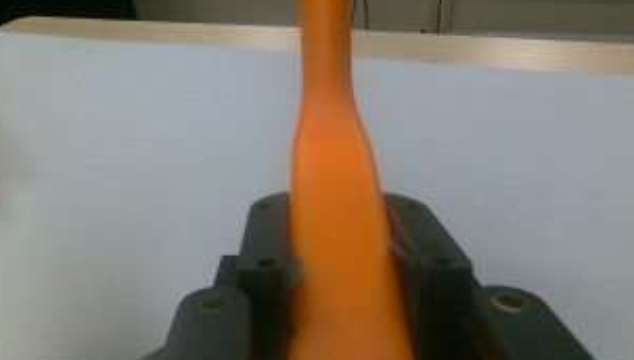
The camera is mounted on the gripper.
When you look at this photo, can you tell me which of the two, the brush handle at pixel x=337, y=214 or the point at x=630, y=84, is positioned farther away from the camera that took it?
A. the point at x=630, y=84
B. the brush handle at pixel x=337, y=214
A
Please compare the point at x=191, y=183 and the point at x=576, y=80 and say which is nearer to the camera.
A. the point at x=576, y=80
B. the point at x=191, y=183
B
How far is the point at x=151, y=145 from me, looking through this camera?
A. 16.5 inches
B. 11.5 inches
B
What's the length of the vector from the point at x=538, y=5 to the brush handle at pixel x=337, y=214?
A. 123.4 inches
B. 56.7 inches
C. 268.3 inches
B
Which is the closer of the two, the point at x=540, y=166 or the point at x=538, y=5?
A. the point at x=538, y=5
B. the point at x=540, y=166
B
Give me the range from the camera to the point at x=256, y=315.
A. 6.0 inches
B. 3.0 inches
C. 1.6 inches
B
